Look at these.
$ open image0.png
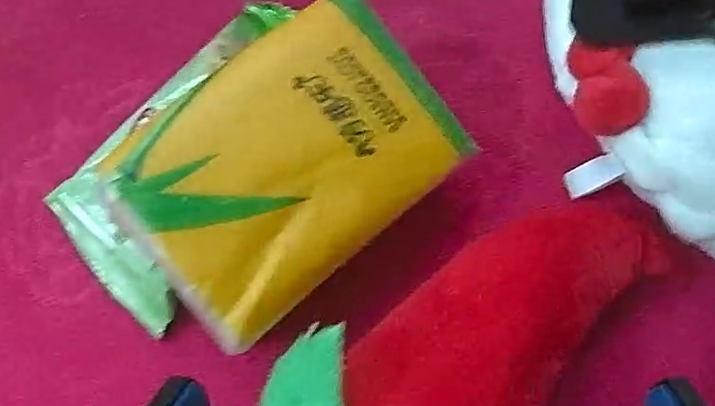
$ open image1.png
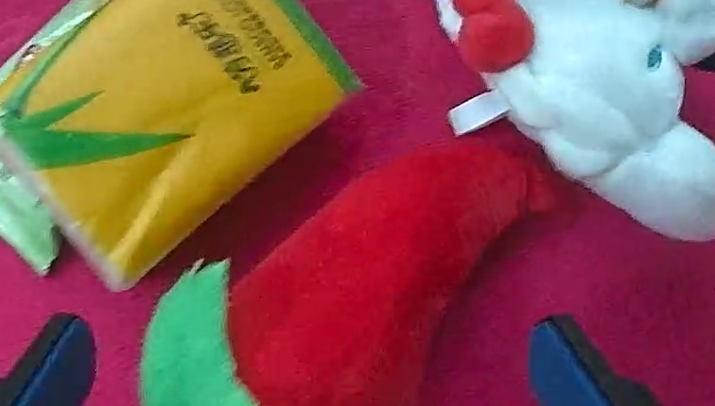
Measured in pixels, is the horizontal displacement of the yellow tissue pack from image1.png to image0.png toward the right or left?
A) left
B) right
B) right

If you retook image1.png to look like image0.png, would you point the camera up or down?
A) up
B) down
A) up

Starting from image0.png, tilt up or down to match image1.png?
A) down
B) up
A) down

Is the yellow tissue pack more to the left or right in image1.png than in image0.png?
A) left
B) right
A) left

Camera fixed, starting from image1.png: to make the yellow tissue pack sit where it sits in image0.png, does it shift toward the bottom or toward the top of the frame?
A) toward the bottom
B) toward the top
A) toward the bottom

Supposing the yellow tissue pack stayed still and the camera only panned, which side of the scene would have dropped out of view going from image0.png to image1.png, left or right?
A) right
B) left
B) left

